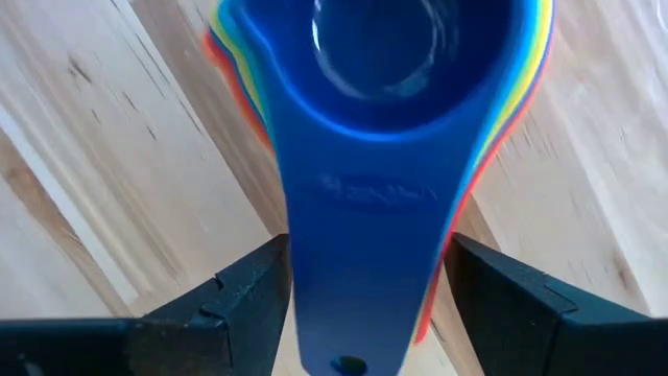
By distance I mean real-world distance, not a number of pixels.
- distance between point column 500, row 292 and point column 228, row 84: 13.0 cm
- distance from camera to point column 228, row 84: 14.6 cm
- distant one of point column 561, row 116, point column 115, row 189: point column 115, row 189
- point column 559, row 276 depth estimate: 14.8 cm
